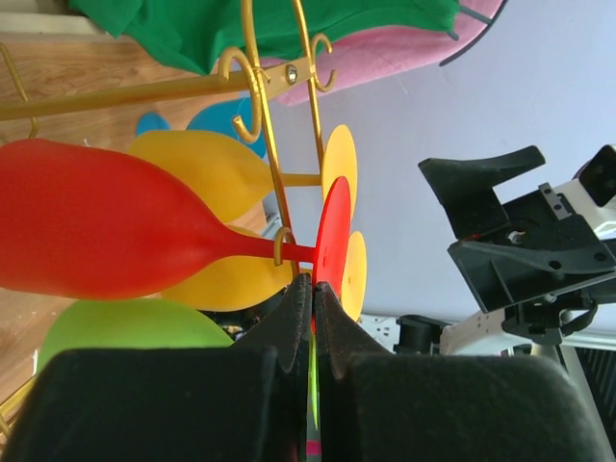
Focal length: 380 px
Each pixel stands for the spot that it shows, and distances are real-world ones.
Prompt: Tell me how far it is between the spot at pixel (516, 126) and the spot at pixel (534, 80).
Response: It comes to 8.0cm.

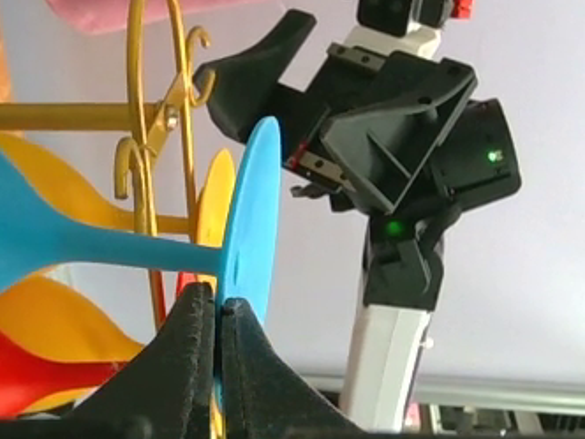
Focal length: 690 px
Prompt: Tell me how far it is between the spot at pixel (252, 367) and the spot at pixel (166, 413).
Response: It comes to 2.0cm.

